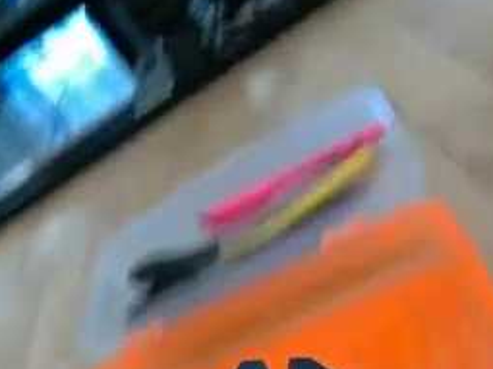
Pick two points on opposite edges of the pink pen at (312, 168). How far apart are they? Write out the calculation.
True size ~ 14.1 cm
Endpoints: (202, 227), (383, 132)
Apparent size = sqrt((383 - 202)**2 + (227 - 132)**2) = 204 px
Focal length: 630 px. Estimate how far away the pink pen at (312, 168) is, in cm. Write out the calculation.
Depth = focal length * true size / apparent size = 630 * 14.1 / 204 = 43.5 cm
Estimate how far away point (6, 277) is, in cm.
65.4
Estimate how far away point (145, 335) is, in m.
0.356
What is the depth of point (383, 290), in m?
0.313
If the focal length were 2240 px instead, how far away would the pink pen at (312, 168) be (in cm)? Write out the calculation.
Depth = focal length * true size / apparent size = 2240 * 14.1 / 204 = 154.8 cm
